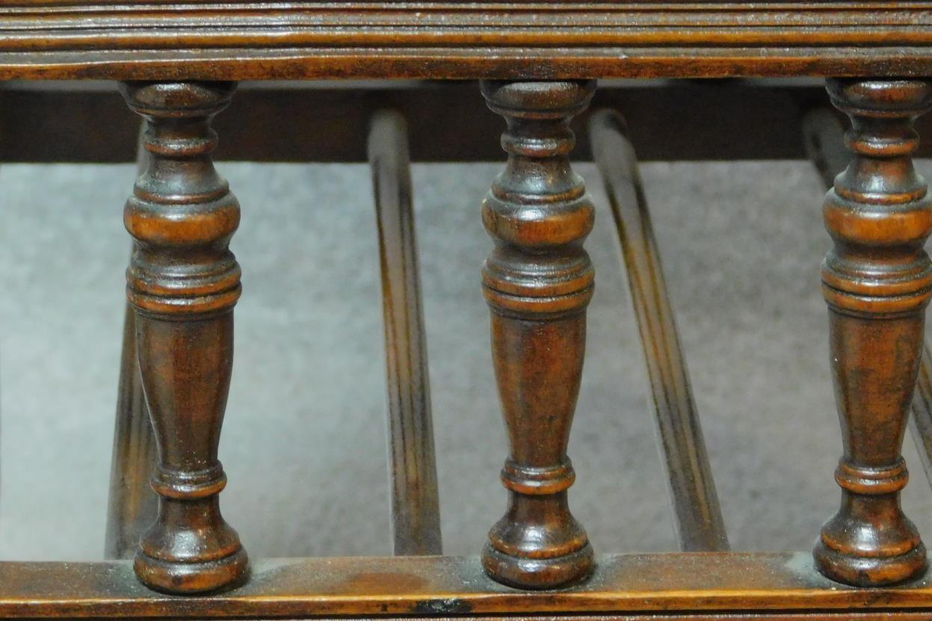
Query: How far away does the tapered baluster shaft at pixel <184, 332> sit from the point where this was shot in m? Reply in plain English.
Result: Maybe 0.632m.
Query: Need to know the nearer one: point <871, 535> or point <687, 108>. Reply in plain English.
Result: The closer one is point <871, 535>.
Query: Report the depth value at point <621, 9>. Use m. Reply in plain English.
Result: Its depth is about 0.608m.
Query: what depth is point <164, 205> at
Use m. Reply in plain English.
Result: The depth is 0.619m.
